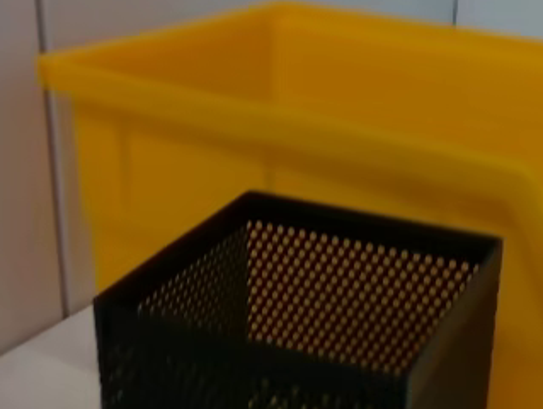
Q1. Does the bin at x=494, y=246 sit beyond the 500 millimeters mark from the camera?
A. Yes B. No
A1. B

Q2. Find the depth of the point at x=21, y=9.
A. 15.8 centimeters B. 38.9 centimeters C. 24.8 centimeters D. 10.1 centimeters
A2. B

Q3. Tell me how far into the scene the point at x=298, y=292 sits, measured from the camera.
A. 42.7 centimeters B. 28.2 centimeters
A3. B

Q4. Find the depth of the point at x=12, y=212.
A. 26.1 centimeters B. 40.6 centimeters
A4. B

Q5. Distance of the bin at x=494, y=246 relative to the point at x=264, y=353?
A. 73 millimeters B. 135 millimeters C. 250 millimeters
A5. A

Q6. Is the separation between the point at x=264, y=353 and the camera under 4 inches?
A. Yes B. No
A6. B

